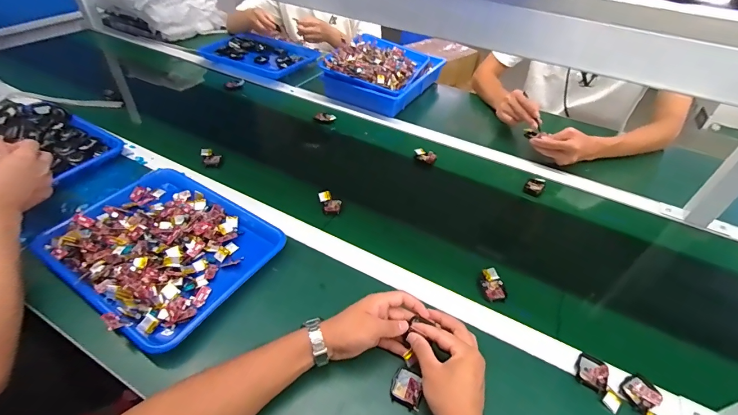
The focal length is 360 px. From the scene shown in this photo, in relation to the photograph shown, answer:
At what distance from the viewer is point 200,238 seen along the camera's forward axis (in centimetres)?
57.9

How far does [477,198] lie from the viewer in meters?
0.840

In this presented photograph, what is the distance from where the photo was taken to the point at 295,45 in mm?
1180

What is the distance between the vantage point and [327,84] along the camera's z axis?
96.5 cm

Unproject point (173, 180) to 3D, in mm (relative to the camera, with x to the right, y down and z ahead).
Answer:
(-374, -52, 683)

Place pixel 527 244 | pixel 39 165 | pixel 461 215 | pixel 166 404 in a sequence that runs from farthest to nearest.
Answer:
pixel 527 244 > pixel 461 215 > pixel 39 165 > pixel 166 404

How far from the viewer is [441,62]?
3.466ft

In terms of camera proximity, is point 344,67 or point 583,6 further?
point 344,67

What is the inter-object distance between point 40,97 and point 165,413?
0.977 m

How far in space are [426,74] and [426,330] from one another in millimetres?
765

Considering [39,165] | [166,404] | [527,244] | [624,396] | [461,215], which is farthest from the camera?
[527,244]

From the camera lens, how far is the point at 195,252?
56.8cm

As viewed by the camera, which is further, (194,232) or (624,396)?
(194,232)

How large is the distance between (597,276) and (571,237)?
14.1 cm

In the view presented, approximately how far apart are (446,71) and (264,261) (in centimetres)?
228.0

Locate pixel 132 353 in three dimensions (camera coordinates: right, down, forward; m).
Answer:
(-0.331, 0.205, 0.501)

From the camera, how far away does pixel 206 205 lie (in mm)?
636

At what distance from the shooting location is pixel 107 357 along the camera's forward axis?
1.594ft

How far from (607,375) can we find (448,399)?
0.773 feet

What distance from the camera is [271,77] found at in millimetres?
1031

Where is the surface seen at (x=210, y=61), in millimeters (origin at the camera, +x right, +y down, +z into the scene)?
(-489, -450, 1102)

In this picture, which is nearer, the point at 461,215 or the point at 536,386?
the point at 536,386

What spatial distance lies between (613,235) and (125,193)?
1.267 meters
